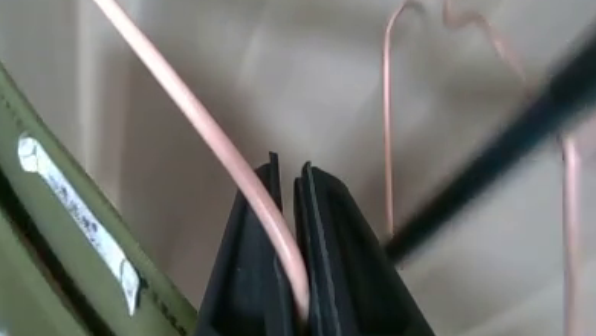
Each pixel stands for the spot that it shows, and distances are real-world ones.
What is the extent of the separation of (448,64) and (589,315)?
1.423 ft

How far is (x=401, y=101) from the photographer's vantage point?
0.49 m

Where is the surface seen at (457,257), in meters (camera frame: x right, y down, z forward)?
(0.203, 0.115, 0.645)

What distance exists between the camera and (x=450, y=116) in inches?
19.19

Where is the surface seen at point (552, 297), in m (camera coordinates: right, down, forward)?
(0.329, 0.169, 0.661)

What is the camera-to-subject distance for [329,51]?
0.46m

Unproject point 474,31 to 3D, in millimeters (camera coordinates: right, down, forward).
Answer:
(141, -109, 419)

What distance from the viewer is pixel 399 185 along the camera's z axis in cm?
57.7

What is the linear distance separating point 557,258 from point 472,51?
1.015ft

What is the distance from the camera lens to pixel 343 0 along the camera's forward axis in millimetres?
414

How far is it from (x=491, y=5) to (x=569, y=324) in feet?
1.63

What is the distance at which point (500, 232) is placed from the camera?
0.60 meters

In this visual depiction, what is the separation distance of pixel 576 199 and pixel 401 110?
0.684 feet

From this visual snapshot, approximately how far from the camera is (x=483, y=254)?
63.0cm

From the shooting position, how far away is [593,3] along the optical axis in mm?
388

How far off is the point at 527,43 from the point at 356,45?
0.14 metres

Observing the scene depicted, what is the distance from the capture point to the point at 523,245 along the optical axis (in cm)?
59.9
